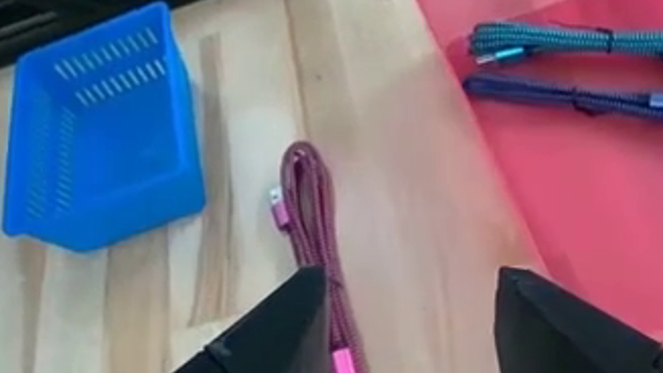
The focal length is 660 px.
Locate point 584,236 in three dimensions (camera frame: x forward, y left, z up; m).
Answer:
(0.333, -0.131, -0.026)

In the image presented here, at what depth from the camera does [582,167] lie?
1.161ft

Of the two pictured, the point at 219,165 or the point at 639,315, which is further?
the point at 219,165

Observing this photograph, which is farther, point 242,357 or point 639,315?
point 639,315

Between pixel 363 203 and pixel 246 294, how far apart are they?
8.5cm

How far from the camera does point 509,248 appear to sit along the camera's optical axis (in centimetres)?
34.3

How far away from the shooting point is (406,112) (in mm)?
412

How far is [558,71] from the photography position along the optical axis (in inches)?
15.39

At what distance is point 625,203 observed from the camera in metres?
0.336

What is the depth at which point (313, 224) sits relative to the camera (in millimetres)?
375

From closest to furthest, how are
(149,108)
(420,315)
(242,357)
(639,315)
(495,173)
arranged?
(242,357) < (639,315) < (420,315) < (495,173) < (149,108)

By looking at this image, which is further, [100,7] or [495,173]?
[100,7]

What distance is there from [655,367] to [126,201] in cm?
34.8

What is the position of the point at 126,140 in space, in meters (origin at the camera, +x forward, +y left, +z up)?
(0.467, 0.142, 0.032)

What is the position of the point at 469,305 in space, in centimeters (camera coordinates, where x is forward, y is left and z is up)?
(33.3, -7.0, -6.0)

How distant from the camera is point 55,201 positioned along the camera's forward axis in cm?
42.4

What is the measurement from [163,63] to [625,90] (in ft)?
1.016

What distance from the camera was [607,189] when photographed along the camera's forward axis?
0.343 m

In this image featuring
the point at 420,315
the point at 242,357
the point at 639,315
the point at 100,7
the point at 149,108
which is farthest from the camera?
the point at 100,7

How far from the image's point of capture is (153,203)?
0.393m

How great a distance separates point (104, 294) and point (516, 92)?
0.897 feet

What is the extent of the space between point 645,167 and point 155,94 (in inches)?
12.95

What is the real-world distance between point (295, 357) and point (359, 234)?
0.301m
